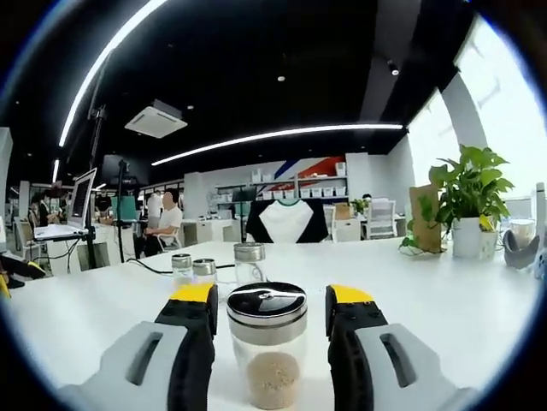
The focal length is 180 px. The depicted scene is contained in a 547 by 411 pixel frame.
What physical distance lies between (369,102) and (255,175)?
385.5cm

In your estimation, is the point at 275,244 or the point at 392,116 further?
the point at 392,116

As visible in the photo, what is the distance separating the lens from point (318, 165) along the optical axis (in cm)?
517.6

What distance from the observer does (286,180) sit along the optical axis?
17.417 ft

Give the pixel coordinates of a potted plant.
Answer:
(466, 197)

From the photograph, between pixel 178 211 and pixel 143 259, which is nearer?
pixel 143 259

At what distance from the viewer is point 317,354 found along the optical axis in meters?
0.162

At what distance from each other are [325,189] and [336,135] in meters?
1.523

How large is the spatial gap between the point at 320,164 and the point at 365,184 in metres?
1.444

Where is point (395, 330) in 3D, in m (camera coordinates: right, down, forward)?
(0.051, 0.052, 0.047)

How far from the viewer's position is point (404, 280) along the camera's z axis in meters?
0.320

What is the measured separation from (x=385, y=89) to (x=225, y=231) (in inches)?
166.71

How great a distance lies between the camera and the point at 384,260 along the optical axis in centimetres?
49.5

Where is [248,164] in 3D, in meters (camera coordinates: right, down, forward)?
(-0.767, -1.321, 5.767)

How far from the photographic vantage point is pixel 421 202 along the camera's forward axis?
513 mm

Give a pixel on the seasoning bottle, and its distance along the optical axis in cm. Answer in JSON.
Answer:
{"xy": [267, 342], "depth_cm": 8.2}

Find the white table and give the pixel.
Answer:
(444, 317)

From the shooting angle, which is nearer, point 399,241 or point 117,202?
point 399,241

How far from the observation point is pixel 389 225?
7.493ft

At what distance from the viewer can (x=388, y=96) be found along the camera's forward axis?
2370 mm
